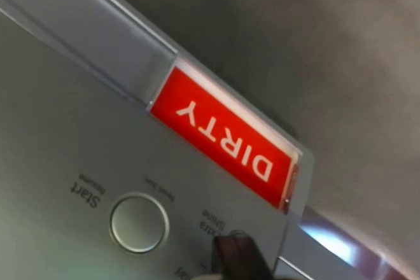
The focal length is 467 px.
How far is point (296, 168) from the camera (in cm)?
22.9
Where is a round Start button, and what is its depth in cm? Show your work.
Position in the image: (138, 223)
Endpoints: (122, 197), (155, 249)
Apparent size = sqrt((155 - 122)^2 + (249 - 197)^2) = 62 px
True size ≈ 2.2 cm
Distance from the camera = focal length * true size / apparent size = 467 * 2.2 / 62 = 16.6 cm
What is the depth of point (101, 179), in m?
0.167
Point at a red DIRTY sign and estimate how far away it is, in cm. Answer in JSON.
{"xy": [222, 134], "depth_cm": 21.3}
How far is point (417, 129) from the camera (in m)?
0.874
